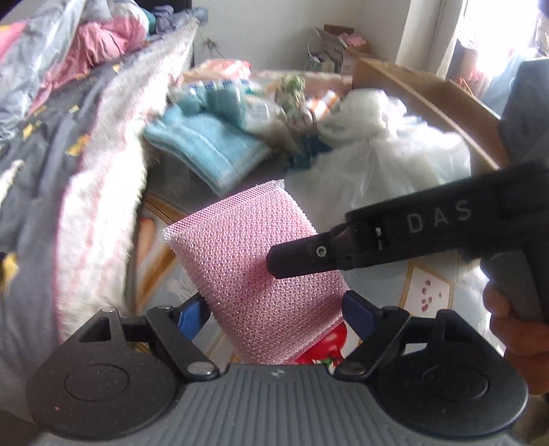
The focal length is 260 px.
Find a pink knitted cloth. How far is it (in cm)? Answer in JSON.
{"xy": [271, 319], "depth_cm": 12.4}
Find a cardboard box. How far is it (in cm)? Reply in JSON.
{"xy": [346, 56], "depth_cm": 148.3}
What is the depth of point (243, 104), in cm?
28.3
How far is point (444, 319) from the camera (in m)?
0.077
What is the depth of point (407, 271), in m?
0.260
